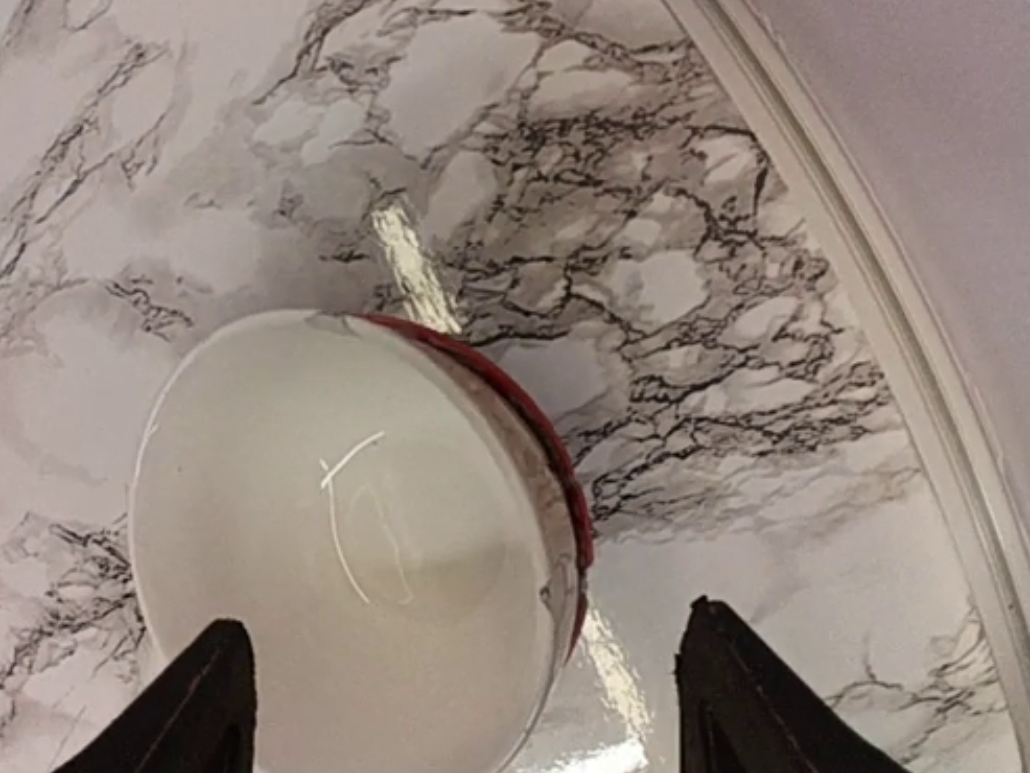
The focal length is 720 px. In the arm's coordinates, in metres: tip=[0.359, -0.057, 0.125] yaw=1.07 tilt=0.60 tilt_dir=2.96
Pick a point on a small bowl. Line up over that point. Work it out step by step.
Small bowl: pixel (352, 489)
Spot straight below the gripper: (540, 503)
Offset right in the picture ≈ -0.049 m
Offset up in the picture ≈ 0.008 m
Picture right, in the arm's axes = (cos(yaw), sin(yaw)) = (cos(1.07), sin(1.07)) = (0.480, 0.877)
Picture up, in the arm's axes = (-sin(yaw), cos(yaw)) = (-0.877, 0.480)
Move = offset right * picture right + offset up * picture up = -0.049 * (0.480, 0.877) + 0.008 * (-0.877, 0.480) = (-0.031, -0.039) m
Target = tip + move = (0.359, -0.057) + (-0.031, -0.039) = (0.328, -0.096) m
Length of the move = sqrt((-0.031)^2 + (-0.039)^2) = 0.050 m
Lined up to begin with (within 0.02 m)? 0.050 >= 0.02, so no
